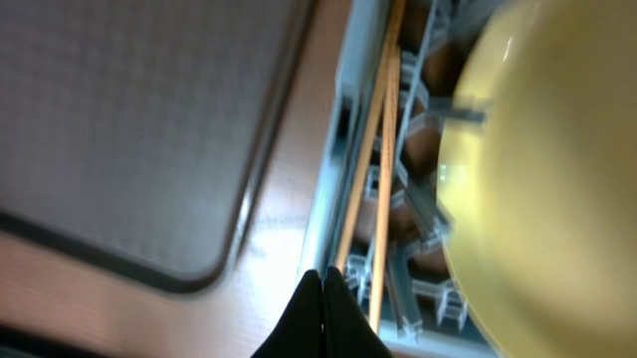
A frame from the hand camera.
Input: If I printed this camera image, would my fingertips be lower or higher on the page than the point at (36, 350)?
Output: The fingertips are higher in the camera image.
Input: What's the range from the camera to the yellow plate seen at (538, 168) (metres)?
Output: Around 0.197 metres.
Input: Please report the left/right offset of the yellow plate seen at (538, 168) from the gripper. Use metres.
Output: 0.137 metres right or so.
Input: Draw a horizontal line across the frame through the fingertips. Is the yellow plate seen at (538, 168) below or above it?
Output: In the frame, the yellow plate seen at (538, 168) is above the fingertips.
